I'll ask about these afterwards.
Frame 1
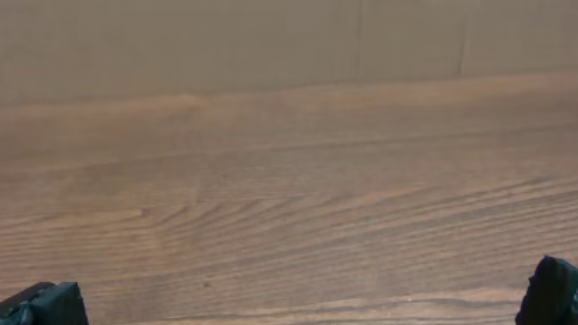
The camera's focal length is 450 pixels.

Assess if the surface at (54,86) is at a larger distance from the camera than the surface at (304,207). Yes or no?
Yes.
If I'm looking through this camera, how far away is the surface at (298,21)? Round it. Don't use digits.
Fifty-eight centimetres.
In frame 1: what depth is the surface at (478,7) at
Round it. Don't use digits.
Fifty-nine centimetres.
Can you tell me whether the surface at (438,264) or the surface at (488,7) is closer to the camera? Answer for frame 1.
The surface at (438,264).
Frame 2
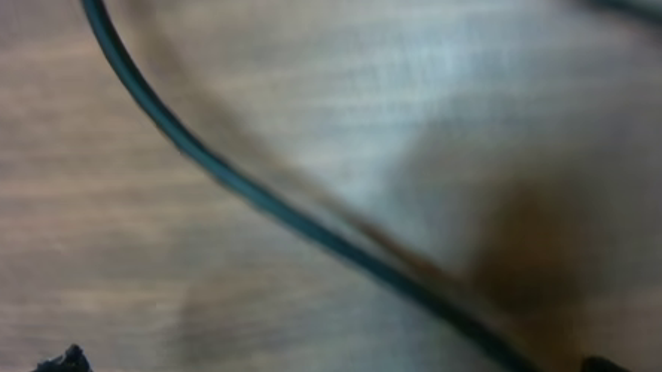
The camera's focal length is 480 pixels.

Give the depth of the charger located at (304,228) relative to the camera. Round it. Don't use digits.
Twelve centimetres.
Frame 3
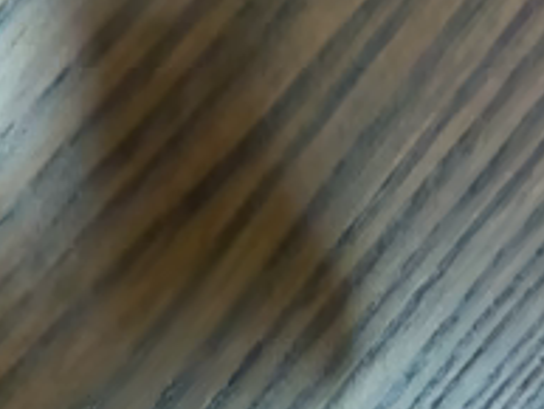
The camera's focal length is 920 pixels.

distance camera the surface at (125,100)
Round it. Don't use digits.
Eleven centimetres.
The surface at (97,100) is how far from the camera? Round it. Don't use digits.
Eleven centimetres.
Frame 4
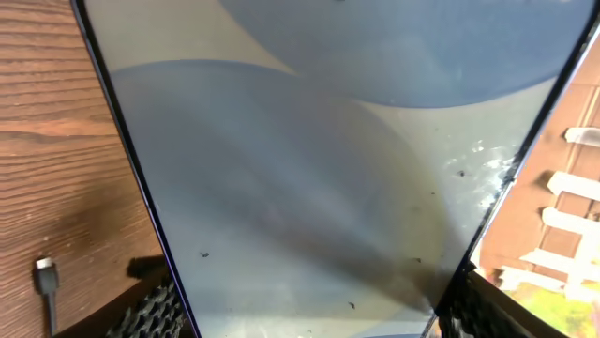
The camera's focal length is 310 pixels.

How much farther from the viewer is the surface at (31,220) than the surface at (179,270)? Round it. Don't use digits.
Thirteen centimetres.
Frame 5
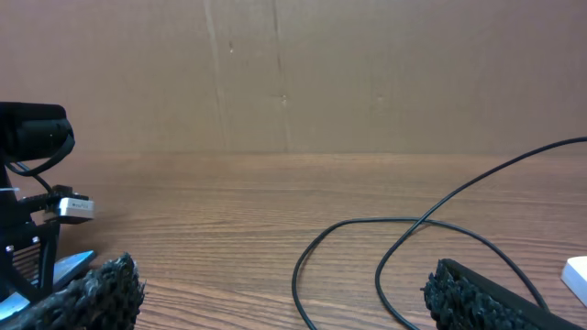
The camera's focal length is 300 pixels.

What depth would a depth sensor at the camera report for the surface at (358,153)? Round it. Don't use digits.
Sixty-two centimetres.
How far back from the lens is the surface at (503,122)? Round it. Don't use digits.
Fifty-four centimetres.
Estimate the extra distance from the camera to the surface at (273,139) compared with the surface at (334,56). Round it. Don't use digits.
Ten centimetres.
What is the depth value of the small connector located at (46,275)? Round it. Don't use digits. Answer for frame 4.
Twenty-two centimetres.
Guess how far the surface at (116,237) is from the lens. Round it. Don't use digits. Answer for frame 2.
Thirteen centimetres.
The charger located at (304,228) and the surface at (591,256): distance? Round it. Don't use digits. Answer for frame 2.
Six centimetres.
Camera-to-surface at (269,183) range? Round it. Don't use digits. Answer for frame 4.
Seven centimetres.
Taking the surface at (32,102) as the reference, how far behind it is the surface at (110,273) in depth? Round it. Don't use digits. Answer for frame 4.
Nine centimetres.
